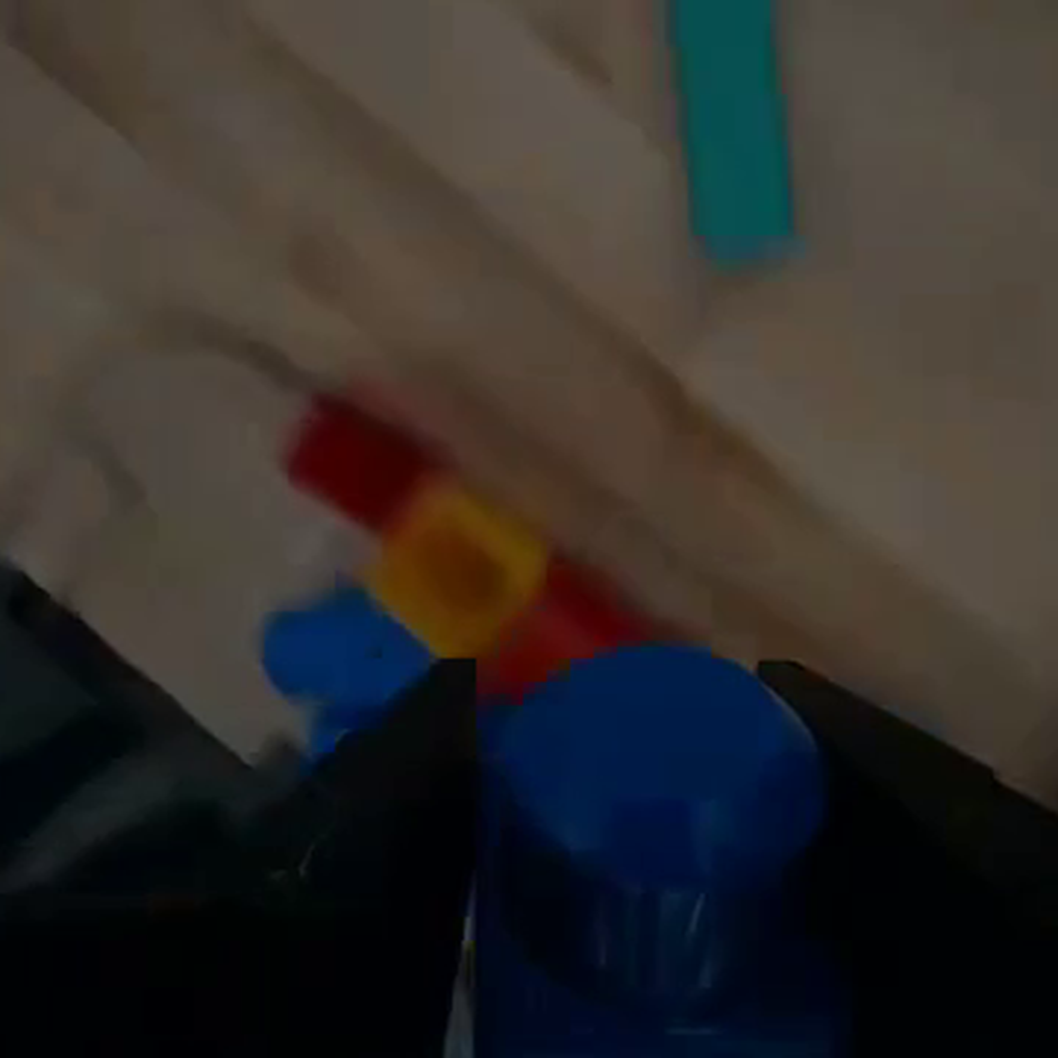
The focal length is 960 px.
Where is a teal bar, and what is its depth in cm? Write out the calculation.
Position in the image: (742, 186)
Edges: (683, 136), (786, 125)
Size in pixels = sqrt((786 - 683)**2 + (136 - 125)**2) = 104 px
Actual size ~ 2.5 cm
Distance = focal length * actual size / size in pixels = 960 * 2.5 / 104 = 23.1 cm
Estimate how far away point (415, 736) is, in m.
0.08
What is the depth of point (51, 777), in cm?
36.1
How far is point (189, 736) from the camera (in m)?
0.34
